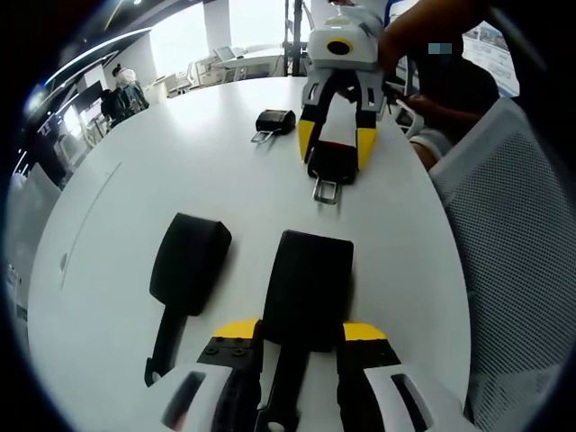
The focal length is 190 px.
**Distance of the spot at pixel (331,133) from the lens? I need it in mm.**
244 mm

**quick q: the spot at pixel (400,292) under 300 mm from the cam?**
Yes

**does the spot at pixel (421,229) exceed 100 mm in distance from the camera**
Yes

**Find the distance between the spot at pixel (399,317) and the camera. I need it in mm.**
118 mm

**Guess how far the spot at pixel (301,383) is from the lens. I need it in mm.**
96 mm

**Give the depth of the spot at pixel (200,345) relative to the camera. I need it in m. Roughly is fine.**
0.11 m

